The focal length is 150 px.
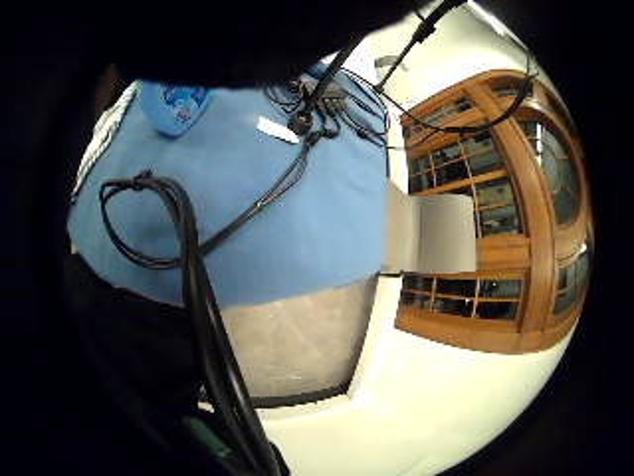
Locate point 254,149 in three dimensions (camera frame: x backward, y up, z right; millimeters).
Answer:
(-159, 97, -82)

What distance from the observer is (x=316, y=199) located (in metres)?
0.194

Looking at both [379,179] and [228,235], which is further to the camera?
[379,179]

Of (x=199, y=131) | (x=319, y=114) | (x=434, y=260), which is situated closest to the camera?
(x=199, y=131)

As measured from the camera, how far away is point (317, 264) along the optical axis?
186 mm

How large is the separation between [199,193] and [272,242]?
3.85 inches

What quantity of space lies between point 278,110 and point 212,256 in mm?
216

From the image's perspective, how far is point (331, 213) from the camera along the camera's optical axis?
0.664 ft

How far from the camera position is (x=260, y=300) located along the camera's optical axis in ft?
0.485

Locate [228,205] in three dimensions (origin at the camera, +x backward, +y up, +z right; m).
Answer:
(-0.141, 0.025, -0.098)

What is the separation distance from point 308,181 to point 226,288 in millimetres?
160

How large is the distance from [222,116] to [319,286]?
26.0 centimetres

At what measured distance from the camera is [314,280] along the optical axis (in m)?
0.182

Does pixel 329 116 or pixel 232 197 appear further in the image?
pixel 329 116

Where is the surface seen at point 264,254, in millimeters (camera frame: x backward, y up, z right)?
(-156, -28, -63)

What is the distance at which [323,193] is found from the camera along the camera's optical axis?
0.201m

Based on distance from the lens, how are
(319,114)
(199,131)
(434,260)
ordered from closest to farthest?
1. (199,131)
2. (319,114)
3. (434,260)

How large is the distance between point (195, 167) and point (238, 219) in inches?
3.22

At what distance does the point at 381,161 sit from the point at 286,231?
0.779 feet

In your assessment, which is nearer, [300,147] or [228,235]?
[228,235]

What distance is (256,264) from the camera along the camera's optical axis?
0.151 m

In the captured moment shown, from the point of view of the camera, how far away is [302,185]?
0.616ft

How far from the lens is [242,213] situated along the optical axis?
0.148 meters
